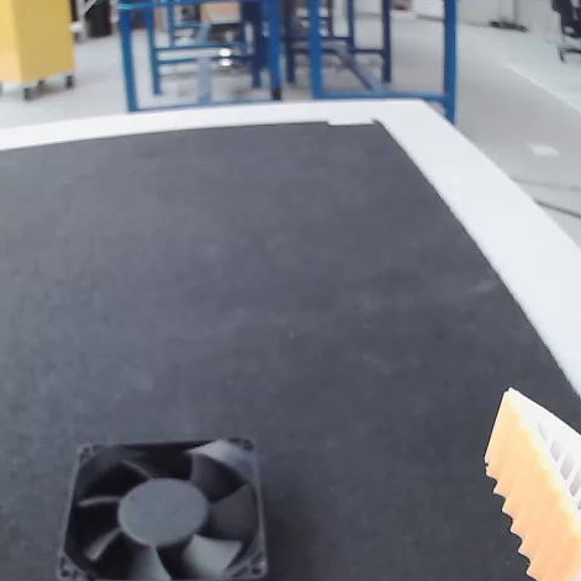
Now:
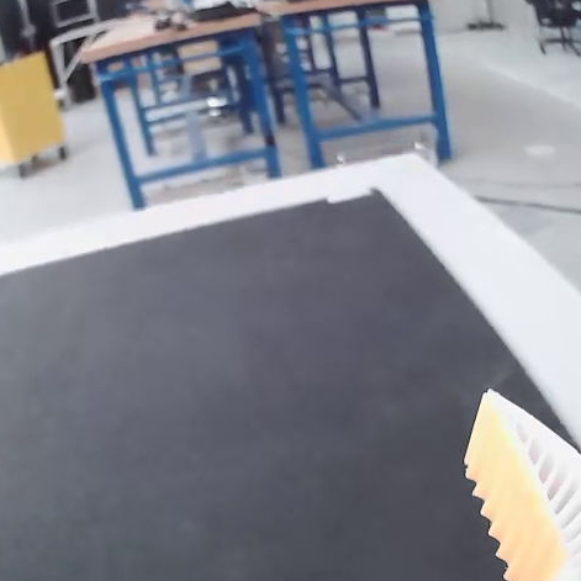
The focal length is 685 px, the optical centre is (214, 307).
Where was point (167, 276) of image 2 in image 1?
[158, 166]
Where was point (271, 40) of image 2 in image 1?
[294, 3]
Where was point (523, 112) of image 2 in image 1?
[533, 111]
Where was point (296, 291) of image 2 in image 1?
[286, 190]
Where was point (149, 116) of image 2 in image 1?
[161, 56]
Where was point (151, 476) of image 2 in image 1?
[112, 329]
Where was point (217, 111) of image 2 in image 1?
[229, 61]
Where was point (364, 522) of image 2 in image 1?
[330, 394]
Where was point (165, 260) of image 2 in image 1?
[159, 153]
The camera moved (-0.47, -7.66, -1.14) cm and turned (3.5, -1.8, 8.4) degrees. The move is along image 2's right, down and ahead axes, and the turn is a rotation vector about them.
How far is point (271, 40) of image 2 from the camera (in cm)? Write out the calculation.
In image 1: (294, 3)
Lens distortion: too large to triangulate
Depth: about 409.7 cm
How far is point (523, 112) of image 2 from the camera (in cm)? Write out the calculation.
In image 1: (533, 111)
Lens distortion: too large to triangulate
Depth: about 373.9 cm
